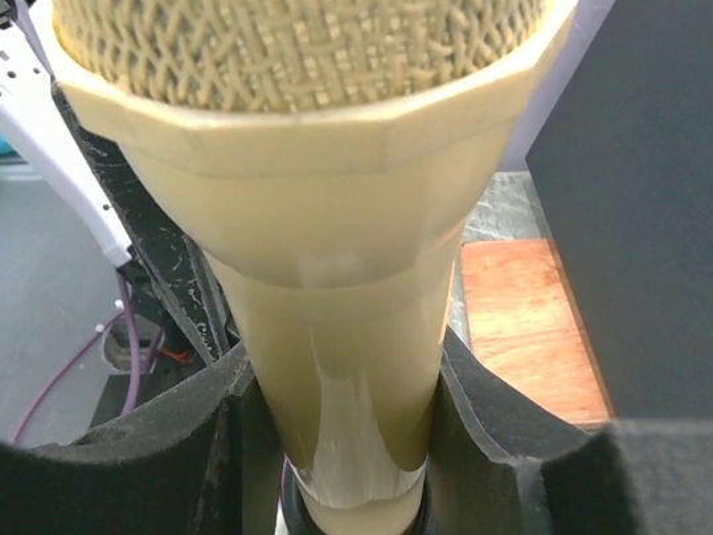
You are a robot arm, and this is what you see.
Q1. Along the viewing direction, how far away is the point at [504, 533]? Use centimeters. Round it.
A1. 6 centimeters

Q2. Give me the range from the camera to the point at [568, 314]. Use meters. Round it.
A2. 0.55 meters

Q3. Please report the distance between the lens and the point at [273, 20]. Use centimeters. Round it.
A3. 5 centimeters

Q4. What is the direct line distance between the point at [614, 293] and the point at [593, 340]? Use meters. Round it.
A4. 0.05 meters

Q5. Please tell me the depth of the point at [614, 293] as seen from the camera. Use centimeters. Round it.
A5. 49 centimeters

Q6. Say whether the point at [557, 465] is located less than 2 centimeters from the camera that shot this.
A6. no

